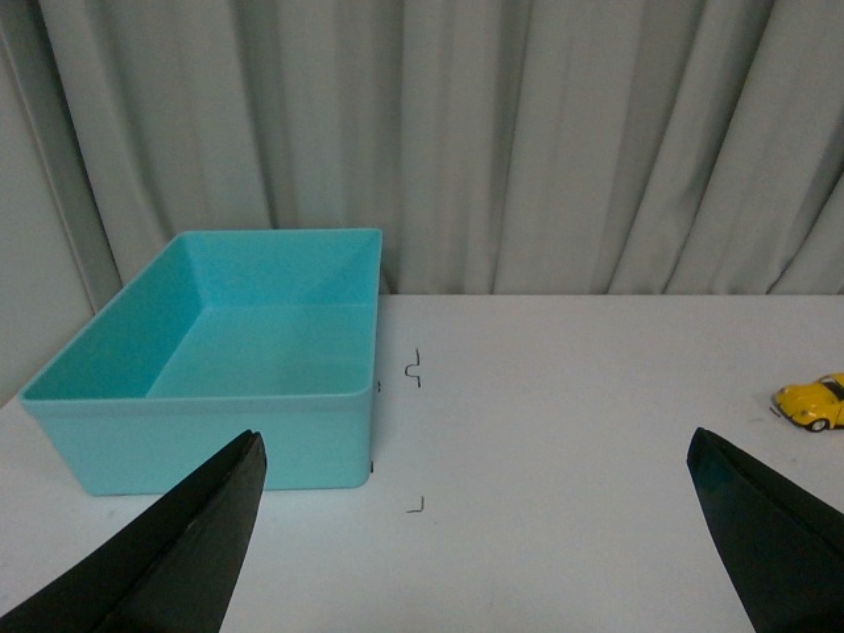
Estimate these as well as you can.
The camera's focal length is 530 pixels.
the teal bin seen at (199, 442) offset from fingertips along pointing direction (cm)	21.0
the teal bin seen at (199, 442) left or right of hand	left
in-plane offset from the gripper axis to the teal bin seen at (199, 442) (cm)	left by 17.0, down by 19.6
